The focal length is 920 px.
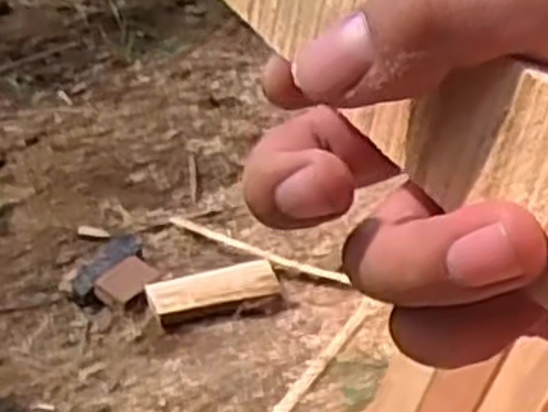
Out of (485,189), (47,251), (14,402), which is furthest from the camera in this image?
(47,251)

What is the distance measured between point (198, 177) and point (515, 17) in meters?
1.745

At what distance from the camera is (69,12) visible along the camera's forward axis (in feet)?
9.276

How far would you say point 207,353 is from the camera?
1.495 m

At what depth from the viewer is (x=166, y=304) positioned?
1552 mm

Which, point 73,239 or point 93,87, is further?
point 93,87

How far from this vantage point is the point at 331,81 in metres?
0.181

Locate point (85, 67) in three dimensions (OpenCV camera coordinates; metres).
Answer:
(-0.519, -0.384, 2.604)

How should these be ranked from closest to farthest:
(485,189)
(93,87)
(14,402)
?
(485,189), (14,402), (93,87)

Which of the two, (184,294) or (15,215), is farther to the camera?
(15,215)

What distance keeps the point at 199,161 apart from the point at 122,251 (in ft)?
1.029

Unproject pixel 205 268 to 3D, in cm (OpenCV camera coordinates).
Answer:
(-12.2, 11.2, 169.1)

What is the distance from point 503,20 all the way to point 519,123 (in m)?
0.019

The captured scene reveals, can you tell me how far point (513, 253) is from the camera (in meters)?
0.159

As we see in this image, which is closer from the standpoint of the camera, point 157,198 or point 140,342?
point 140,342

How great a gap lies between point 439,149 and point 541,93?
0.031 m

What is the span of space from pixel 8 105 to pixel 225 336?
1.169 metres

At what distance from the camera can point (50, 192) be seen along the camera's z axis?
184.6 cm

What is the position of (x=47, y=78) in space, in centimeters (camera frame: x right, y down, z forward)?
(-60.9, -34.6, 255.2)

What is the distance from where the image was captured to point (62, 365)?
4.952 feet

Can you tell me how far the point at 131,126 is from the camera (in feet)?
6.789

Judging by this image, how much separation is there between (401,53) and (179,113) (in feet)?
6.324

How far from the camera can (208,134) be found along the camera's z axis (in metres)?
1.982
